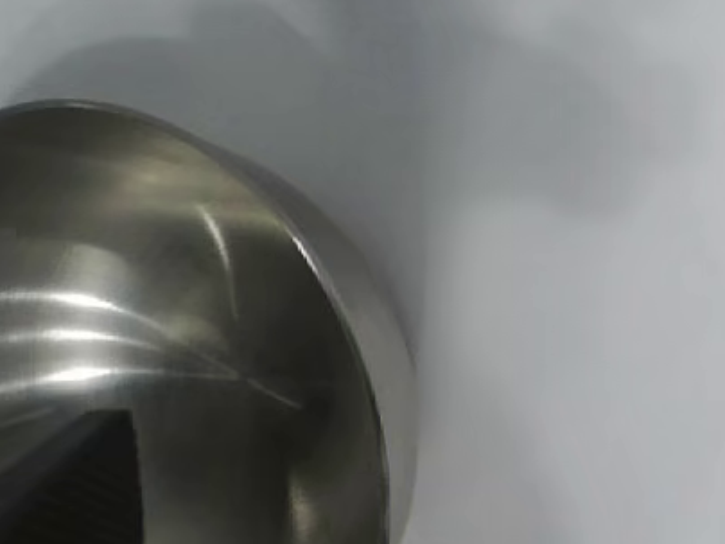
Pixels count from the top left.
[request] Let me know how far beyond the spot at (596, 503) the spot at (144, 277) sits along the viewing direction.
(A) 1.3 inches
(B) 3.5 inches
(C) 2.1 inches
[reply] (C)
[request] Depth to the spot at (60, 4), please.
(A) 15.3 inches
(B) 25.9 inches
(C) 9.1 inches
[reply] (A)
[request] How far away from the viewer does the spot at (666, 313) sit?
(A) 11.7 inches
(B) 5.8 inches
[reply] (A)
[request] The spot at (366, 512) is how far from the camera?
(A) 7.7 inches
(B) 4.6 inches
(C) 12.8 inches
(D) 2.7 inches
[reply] (C)
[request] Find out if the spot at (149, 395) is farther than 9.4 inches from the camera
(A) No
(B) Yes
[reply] (B)
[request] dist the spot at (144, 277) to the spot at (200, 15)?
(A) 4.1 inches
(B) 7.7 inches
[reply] (A)
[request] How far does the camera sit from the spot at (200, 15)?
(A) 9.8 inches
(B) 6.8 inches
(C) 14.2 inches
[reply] (C)
